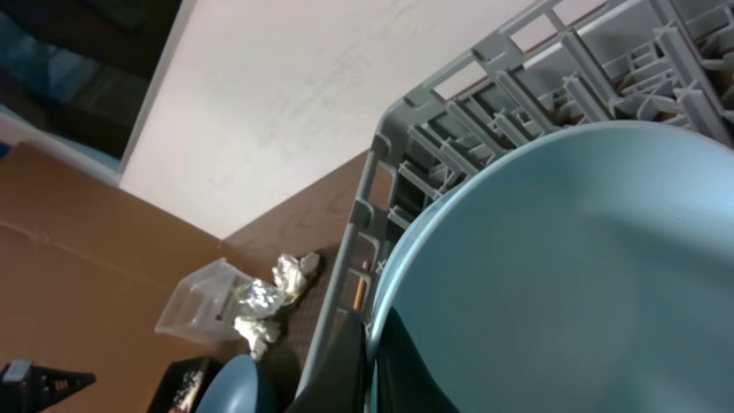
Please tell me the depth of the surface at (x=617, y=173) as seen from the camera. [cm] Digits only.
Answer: 10.8
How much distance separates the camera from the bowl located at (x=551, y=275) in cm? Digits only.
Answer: 12.5
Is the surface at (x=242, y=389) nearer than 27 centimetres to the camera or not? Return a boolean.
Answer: false
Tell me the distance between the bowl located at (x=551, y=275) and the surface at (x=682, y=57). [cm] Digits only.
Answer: 19.5
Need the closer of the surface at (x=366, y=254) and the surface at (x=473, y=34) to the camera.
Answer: surface at (x=366, y=254)
